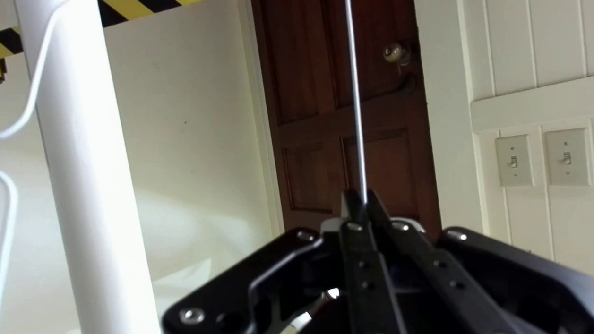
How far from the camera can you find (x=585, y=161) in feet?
2.29

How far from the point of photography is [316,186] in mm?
1458

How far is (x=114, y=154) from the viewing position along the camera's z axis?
189mm

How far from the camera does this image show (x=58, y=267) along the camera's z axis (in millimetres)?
1224

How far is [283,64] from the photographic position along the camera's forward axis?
151.1 cm

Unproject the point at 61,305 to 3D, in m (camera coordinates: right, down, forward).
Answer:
(-0.836, 0.492, 1.230)

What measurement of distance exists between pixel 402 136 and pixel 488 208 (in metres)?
0.32

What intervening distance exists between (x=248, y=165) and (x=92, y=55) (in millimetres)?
1493

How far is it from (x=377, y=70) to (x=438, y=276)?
109.1cm

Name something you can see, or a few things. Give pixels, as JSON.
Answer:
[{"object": "straight silver wire", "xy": [356, 100]}, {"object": "thin white curved strand", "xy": [34, 91]}]

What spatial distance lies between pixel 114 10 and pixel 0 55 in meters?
0.27

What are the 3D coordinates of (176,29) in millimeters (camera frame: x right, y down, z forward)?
(-517, -594, 1498)

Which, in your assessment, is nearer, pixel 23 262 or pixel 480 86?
pixel 480 86

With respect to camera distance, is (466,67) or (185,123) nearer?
(466,67)

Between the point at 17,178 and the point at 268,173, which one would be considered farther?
the point at 268,173

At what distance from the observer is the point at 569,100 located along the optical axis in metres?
0.70

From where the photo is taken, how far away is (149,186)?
1.42 metres

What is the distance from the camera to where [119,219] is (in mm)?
186
